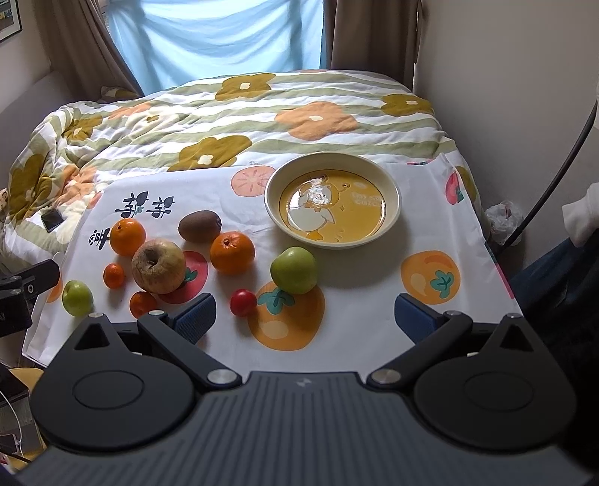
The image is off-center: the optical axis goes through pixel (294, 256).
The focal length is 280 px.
how far is the green apple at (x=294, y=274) from the camera along each axis (x right, y down, z forward)? give three numbers in millimeters.
[-9, 51, 314]

